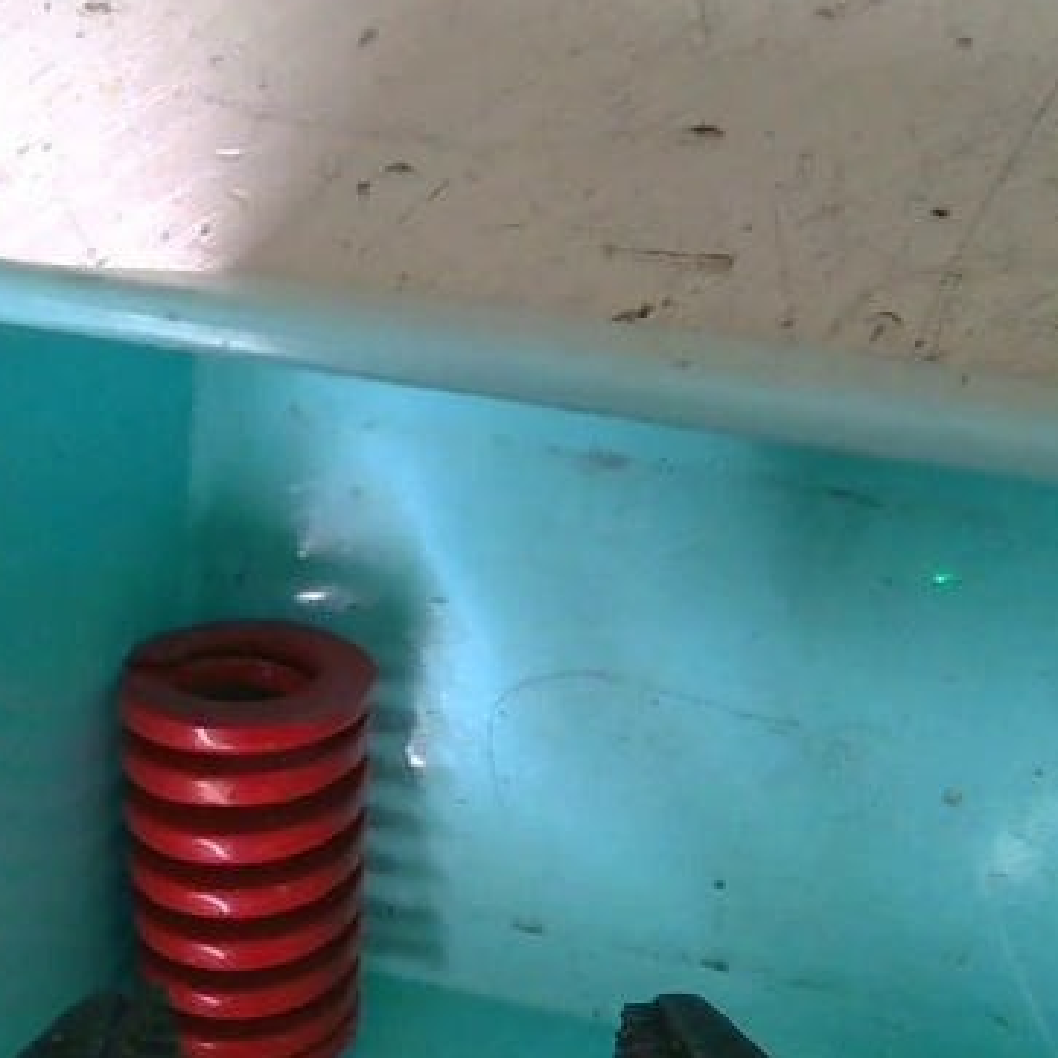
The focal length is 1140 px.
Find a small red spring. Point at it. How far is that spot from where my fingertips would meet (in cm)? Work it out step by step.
Where the fingertips would meet: pixel (406, 1057), depth ~ 9.5 cm
Small red spring: pixel (246, 715), depth ~ 12.1 cm
Ahead = object depth - fingertip depth = 12.1 - 9.5 = 2.6 cm
Right of the fingertips ~ -1.7 cm
Down from the fingertips ~ -2.7 cm
Total distance = sqrt(ahead**2 + right**2 + down**2) = sqrt(2.6**2 + (-1.7)**2 + (-2.7)**2) = 4.1 cm
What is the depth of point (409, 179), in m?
0.125
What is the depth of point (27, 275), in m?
0.064
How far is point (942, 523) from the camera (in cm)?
12.4
